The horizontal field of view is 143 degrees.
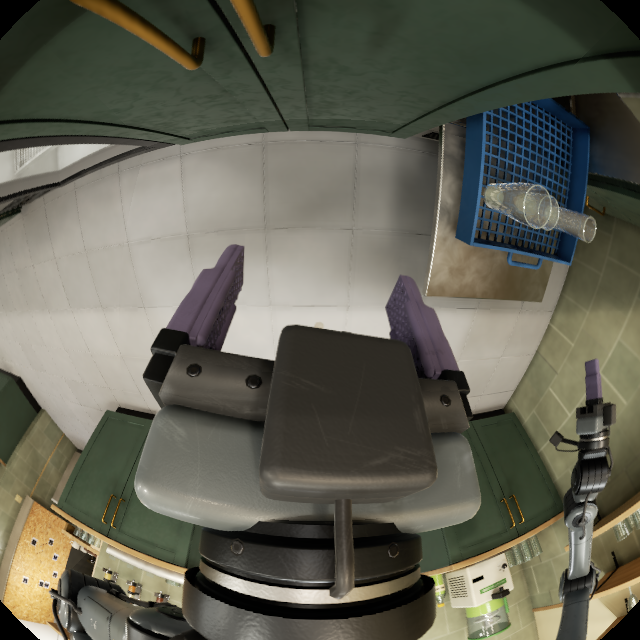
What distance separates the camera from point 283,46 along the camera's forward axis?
0.485 ft

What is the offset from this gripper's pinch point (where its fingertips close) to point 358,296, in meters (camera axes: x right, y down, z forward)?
(0.148, -0.065, 0.823)

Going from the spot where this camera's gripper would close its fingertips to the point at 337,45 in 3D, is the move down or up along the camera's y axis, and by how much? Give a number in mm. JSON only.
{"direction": "up", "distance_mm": 255}

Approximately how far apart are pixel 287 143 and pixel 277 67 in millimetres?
562

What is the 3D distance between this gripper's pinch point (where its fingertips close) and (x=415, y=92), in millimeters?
360

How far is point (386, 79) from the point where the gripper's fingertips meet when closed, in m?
0.320

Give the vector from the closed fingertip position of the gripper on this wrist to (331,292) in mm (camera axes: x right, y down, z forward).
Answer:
(44, -78, 812)

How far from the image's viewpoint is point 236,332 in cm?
105.3

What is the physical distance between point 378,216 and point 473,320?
66.7 cm

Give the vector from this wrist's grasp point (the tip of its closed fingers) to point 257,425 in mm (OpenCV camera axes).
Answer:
(-16, 52, -97)

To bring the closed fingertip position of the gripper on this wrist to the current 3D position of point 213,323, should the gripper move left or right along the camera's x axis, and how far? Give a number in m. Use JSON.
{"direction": "left", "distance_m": 0.043}

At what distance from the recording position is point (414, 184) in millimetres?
758

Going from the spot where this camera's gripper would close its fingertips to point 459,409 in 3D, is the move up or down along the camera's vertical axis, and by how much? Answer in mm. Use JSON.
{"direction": "down", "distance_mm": 56}

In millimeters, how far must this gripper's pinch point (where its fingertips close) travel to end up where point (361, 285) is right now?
821

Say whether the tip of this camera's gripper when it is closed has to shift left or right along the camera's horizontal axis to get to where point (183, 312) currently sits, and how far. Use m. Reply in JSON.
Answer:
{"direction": "left", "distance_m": 0.055}

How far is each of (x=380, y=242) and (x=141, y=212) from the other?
3.035 feet

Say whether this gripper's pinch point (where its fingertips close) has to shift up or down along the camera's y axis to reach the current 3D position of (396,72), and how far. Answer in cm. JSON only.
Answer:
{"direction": "up", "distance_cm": 28.3}

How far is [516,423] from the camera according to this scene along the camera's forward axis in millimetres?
1219

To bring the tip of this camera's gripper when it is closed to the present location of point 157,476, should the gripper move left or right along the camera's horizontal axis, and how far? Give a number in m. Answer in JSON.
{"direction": "left", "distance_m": 0.037}

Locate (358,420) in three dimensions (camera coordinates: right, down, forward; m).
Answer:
(0.007, 0.018, 0.042)
